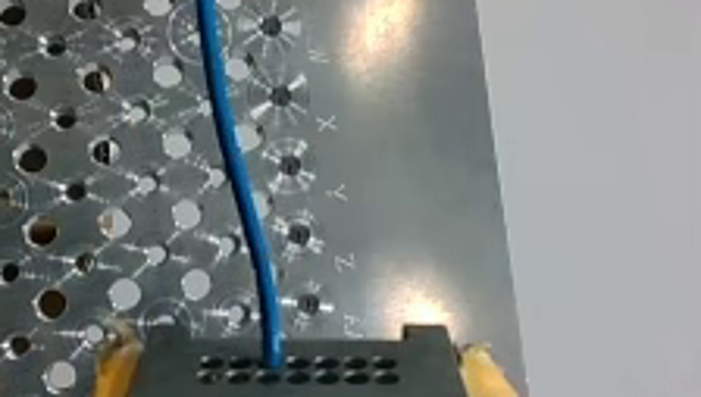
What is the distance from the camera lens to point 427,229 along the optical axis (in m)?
0.274

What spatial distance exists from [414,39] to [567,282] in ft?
0.287

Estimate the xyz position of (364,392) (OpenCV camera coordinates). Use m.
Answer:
(0.002, 0.023, 0.109)

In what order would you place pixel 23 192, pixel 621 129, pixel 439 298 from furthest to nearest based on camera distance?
pixel 621 129 > pixel 439 298 > pixel 23 192

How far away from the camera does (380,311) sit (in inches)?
10.58

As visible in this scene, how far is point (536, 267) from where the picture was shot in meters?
0.289

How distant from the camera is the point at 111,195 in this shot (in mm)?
253

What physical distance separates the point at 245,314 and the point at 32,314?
5.7 cm

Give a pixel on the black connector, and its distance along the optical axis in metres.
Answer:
(295, 382), 0.111 metres

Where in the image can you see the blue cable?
(236, 148)

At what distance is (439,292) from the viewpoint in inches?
10.76

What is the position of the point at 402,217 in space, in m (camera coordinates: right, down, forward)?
(0.015, 0.005, 0.272)

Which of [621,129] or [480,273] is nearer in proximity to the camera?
[480,273]

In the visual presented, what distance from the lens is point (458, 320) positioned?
0.274m

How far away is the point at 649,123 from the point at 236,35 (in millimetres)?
131

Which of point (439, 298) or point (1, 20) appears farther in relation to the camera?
point (439, 298)

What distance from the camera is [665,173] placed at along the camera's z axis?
11.86 inches

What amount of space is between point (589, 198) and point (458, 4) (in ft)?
0.234

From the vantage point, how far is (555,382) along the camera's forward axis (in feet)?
0.948
